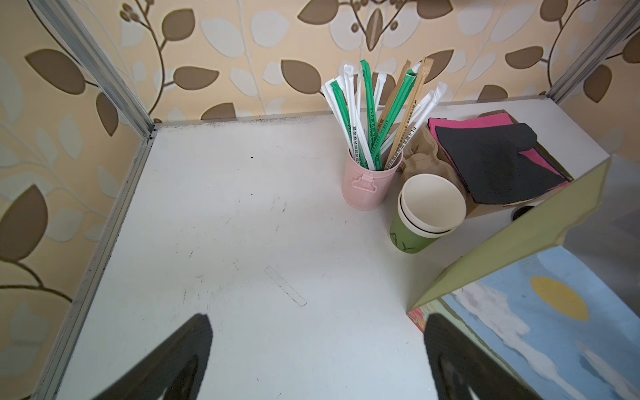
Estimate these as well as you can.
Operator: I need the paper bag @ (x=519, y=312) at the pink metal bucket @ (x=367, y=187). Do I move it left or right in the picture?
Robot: left
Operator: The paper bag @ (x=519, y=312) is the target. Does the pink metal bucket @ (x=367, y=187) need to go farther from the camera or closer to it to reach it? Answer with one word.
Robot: closer
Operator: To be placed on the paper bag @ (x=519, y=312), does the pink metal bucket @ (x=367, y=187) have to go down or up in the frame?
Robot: down
